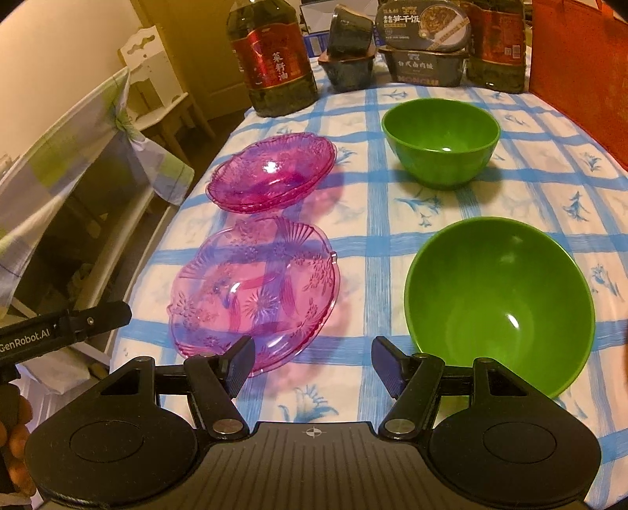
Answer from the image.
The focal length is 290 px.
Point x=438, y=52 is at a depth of 0.445 meters.
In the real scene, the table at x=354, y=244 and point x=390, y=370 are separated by 0.231 meters, point to point.
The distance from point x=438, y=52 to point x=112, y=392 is 0.698 meters.
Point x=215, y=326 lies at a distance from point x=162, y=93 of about 1.555 meters.
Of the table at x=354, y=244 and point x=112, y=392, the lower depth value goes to point x=112, y=392.
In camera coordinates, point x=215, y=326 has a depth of 0.301 meters.
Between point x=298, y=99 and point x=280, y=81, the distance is 0.060 meters.
